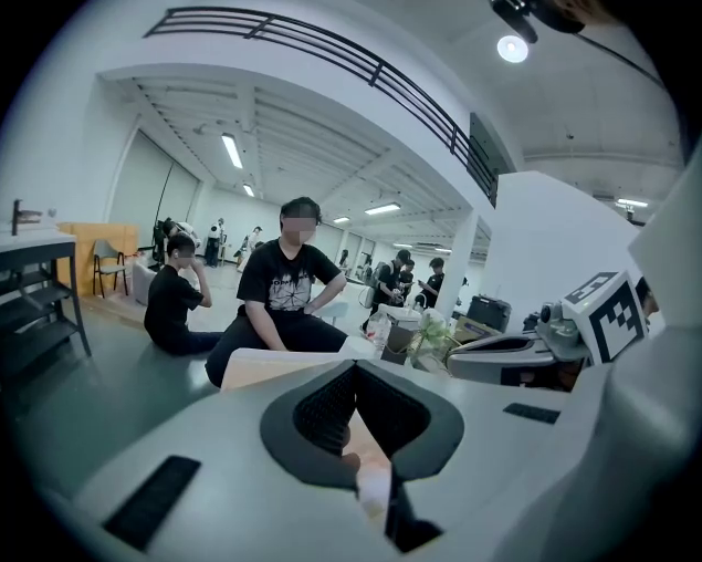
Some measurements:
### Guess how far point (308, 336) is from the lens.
838 mm

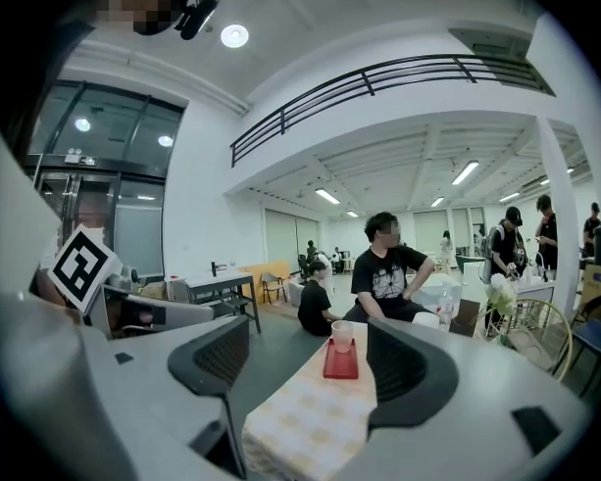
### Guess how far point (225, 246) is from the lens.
2894 mm

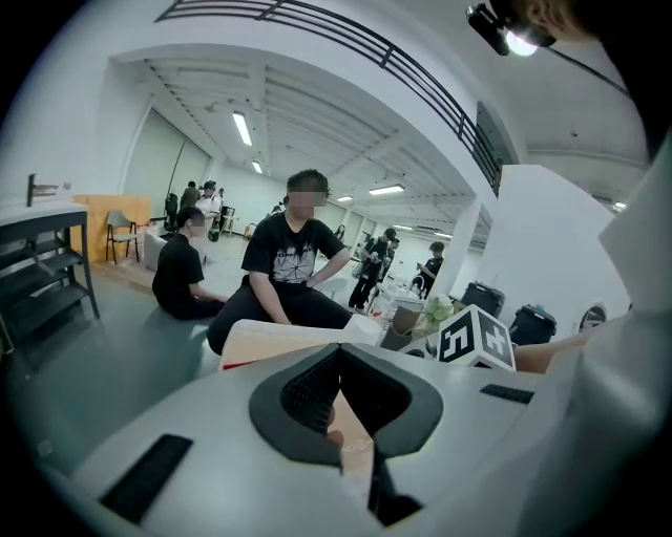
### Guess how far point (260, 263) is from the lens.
712 mm

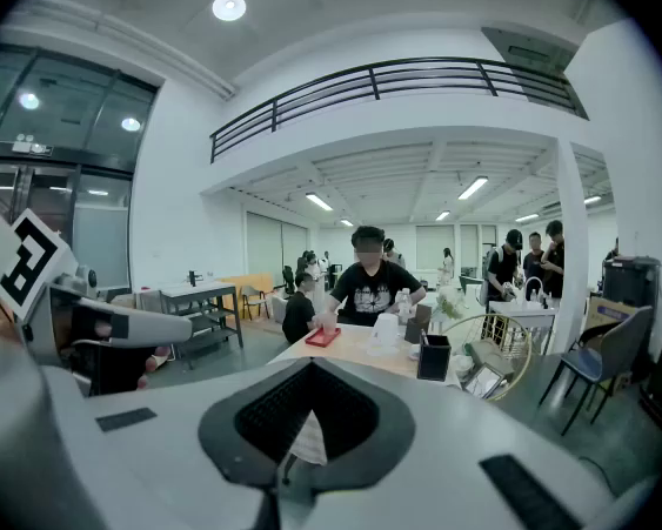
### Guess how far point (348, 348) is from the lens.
687 mm

